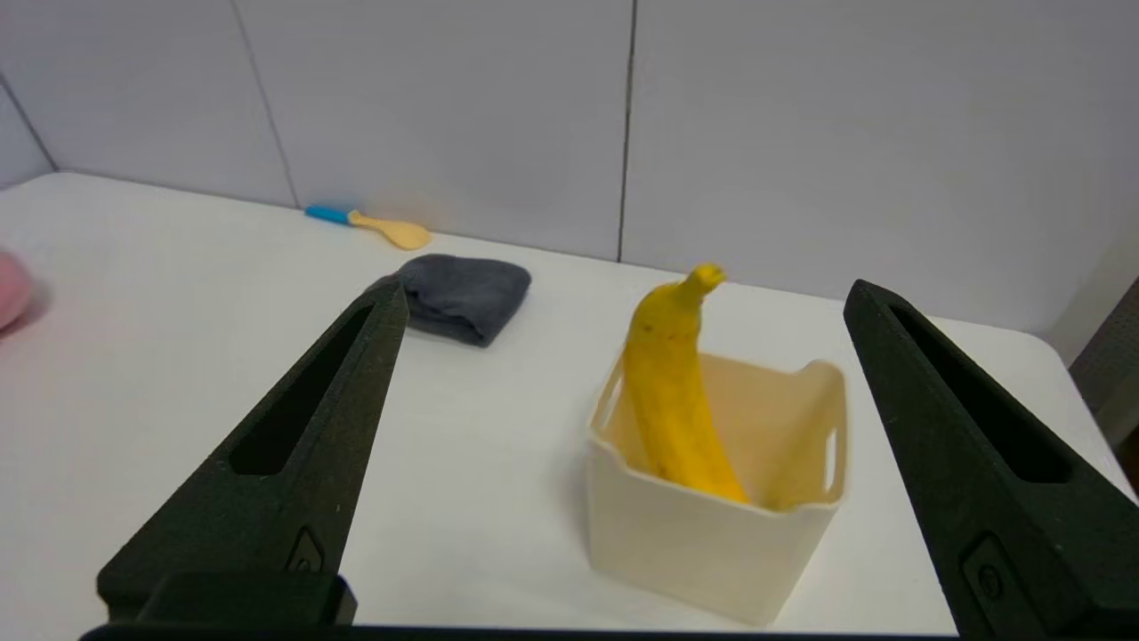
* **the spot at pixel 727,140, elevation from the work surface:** 15.0 cm
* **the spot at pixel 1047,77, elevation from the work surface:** 22.6 cm
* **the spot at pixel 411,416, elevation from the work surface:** 0.0 cm
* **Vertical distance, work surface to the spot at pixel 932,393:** 26.8 cm
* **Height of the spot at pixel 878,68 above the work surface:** 22.2 cm
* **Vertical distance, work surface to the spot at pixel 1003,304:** 2.8 cm
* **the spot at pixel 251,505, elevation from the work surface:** 27.1 cm
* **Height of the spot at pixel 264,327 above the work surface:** 0.0 cm
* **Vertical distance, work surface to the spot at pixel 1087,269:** 7.7 cm
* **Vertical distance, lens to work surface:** 32.9 cm
